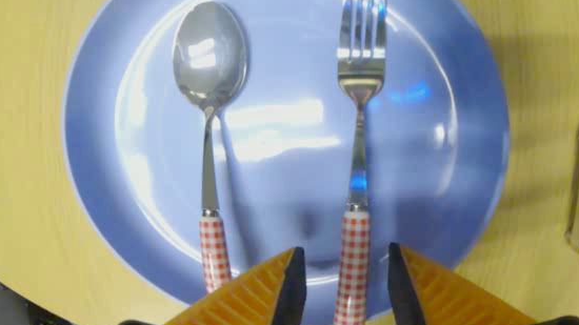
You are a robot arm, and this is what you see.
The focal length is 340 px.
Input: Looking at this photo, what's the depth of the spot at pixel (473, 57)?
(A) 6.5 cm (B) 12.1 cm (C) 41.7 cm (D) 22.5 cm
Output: (B)
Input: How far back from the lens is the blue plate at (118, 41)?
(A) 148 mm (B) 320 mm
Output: (A)
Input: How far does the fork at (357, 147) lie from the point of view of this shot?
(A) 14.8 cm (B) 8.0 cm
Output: (A)
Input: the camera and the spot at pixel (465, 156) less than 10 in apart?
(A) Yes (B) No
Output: (A)
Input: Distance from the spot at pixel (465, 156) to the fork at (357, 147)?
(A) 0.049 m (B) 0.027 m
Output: (A)
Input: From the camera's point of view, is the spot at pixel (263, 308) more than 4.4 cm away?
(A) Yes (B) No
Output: (A)
